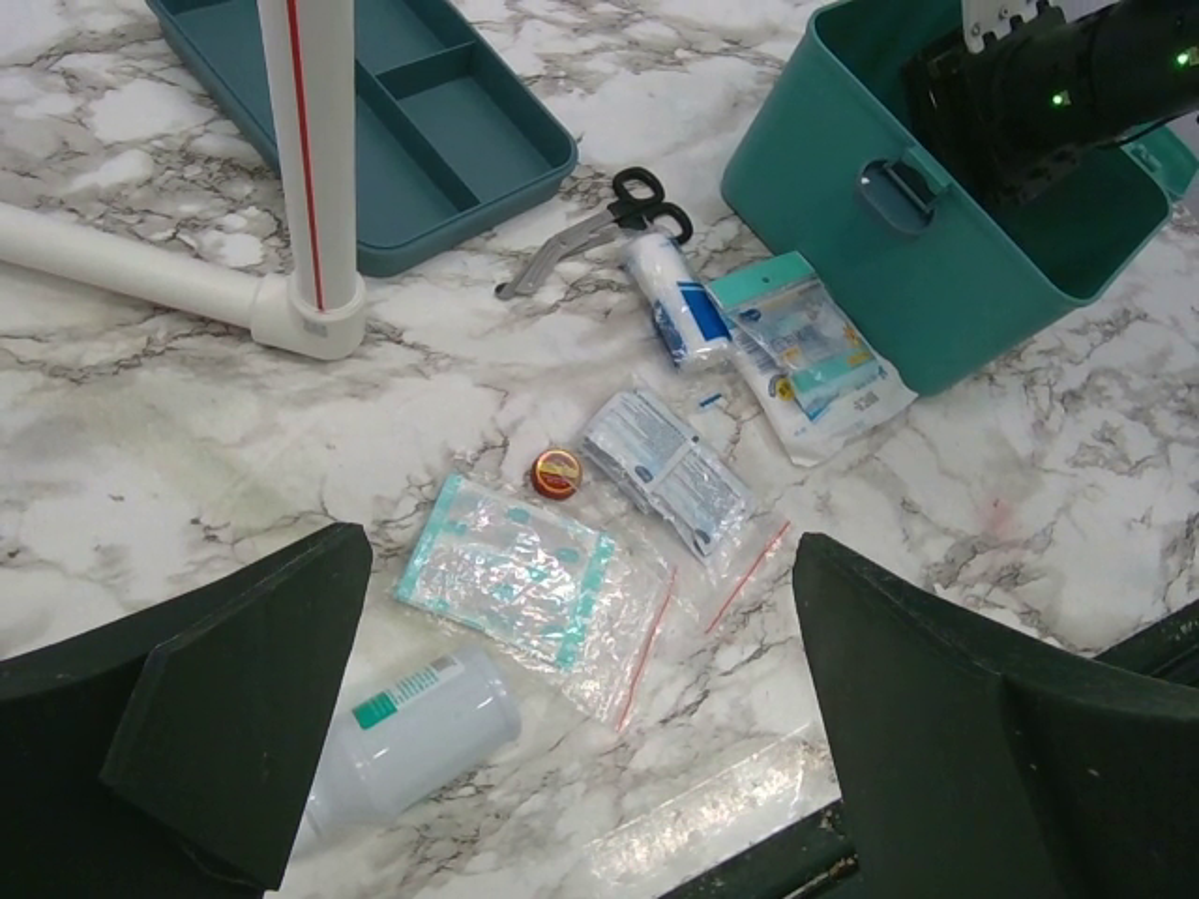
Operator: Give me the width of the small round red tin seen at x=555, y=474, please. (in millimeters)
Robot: Around 27 mm
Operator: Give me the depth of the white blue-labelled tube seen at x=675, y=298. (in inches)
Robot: Around 16.3 in
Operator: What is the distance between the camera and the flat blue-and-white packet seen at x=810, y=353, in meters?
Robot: Around 0.427 m
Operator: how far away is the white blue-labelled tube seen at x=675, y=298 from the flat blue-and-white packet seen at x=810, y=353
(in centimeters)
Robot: Around 8.6 cm
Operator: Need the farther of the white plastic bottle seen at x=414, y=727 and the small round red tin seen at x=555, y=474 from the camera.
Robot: The small round red tin
